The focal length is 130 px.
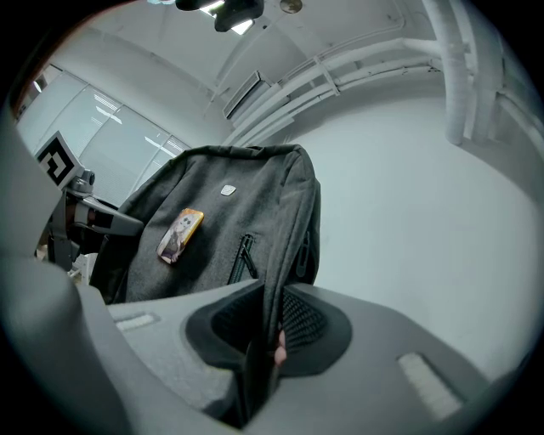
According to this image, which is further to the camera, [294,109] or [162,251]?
[294,109]

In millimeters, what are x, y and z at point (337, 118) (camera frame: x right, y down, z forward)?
(727, -1124, 1166)

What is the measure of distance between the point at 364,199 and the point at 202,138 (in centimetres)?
263.5

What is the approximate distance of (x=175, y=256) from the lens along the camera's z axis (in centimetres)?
12.9

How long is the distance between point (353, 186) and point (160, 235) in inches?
36.69

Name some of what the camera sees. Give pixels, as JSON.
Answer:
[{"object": "backpack", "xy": [229, 224]}]

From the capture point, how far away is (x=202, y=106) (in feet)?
6.187

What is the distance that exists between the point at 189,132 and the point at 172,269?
8.821ft

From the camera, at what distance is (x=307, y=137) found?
54.44 inches

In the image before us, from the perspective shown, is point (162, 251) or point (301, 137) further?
point (301, 137)

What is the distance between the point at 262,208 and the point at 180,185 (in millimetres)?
134

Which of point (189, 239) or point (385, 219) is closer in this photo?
point (189, 239)

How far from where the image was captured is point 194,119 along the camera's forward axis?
182.3 cm

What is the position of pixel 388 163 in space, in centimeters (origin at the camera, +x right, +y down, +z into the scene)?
(73.5, -33.9, 61.8)

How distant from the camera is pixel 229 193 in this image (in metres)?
0.162

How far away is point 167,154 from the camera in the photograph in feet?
5.291

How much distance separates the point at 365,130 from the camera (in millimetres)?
838

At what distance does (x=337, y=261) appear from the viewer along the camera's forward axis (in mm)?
618
